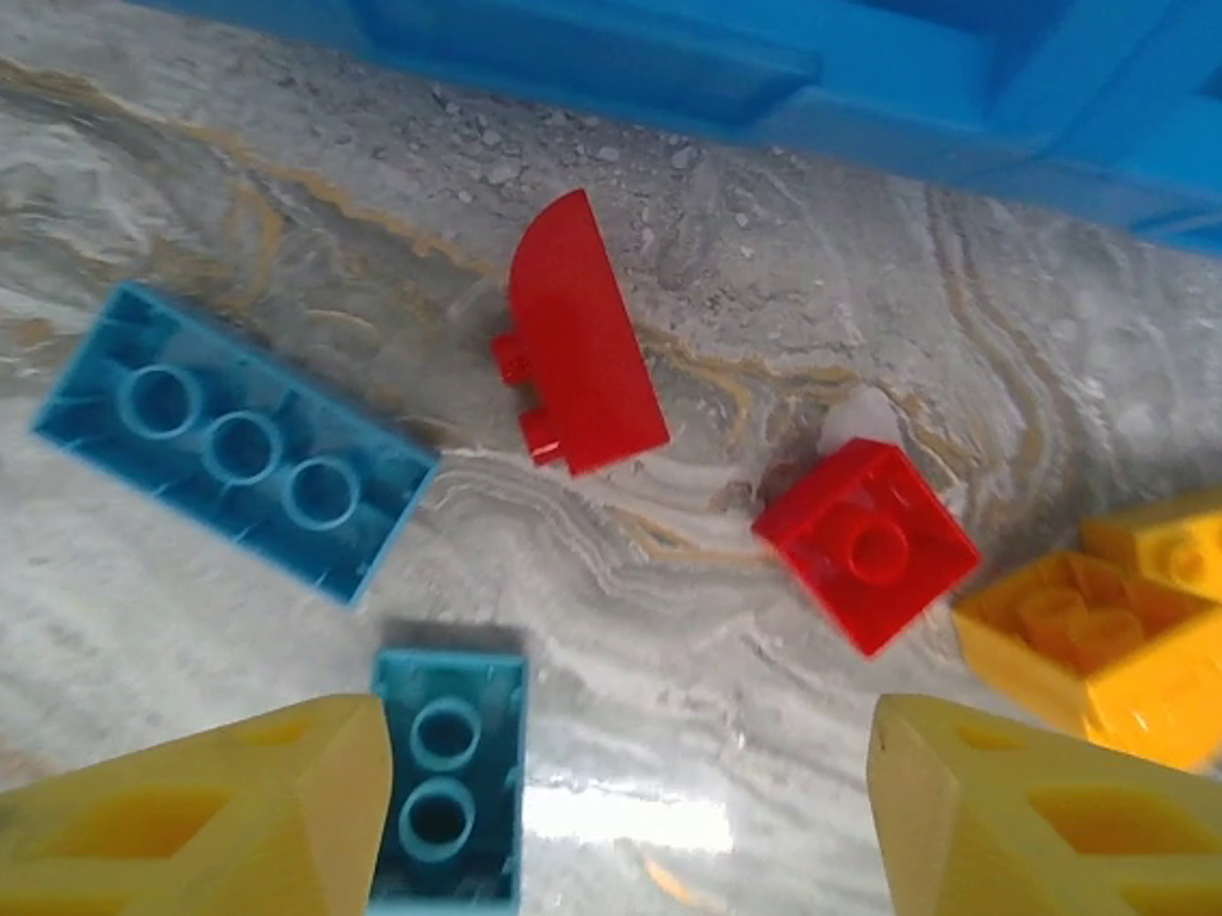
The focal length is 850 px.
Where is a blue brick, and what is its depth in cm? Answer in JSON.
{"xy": [167, 401], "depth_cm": 15.2}
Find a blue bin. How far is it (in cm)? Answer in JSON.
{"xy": [1087, 61], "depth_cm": 11.8}
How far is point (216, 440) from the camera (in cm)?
15.0
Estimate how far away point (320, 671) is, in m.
0.18
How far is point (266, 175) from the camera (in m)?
0.17
